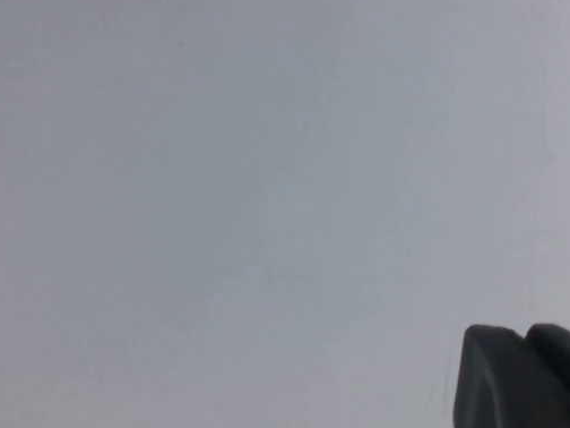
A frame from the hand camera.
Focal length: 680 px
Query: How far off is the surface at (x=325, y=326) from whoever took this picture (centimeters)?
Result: 75.4 cm
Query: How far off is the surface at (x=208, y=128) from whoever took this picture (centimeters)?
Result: 68.4 cm
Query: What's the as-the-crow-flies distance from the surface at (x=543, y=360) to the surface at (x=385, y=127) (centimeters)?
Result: 62.8 cm
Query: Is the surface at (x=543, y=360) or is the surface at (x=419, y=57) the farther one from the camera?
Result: The surface at (x=419, y=57)
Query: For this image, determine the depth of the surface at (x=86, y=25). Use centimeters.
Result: 65.0 cm
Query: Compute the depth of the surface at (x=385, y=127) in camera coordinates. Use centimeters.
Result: 71.4 cm
